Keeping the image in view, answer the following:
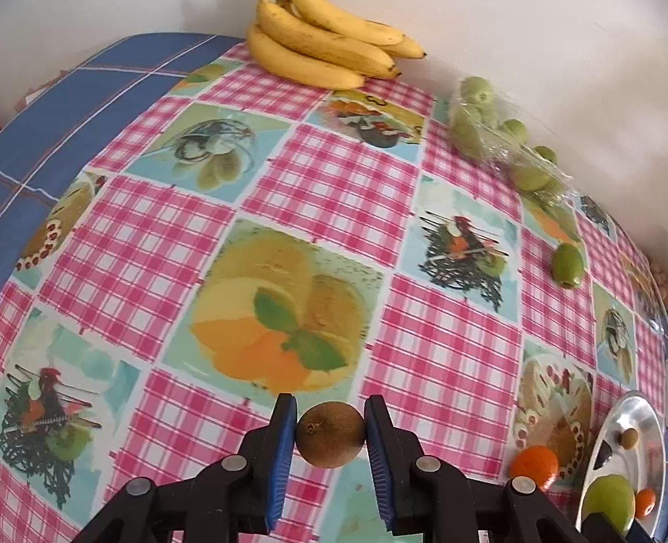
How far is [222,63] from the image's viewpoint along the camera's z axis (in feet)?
1.12

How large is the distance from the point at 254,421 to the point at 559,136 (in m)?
0.52

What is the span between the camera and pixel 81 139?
9.46 inches

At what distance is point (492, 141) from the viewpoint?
287 mm

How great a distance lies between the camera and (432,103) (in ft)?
1.26

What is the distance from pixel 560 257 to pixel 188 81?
451mm

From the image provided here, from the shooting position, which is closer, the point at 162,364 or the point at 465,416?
the point at 162,364

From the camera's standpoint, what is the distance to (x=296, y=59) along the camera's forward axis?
12.49 inches

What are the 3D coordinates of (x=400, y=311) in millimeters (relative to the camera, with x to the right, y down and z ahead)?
(46, 27, 217)

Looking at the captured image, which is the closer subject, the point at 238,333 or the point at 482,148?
the point at 238,333

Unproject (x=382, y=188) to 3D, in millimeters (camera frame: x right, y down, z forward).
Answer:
(41, -73, 270)

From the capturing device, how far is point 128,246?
19.7 centimetres

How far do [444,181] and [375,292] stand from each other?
151 millimetres

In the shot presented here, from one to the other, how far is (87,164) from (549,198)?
48.8 cm

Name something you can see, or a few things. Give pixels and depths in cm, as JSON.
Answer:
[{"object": "small brown kiwi", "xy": [331, 436], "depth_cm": 9.8}]

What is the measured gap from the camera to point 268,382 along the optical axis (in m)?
0.17

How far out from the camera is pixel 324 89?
343mm

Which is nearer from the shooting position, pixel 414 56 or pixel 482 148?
pixel 482 148
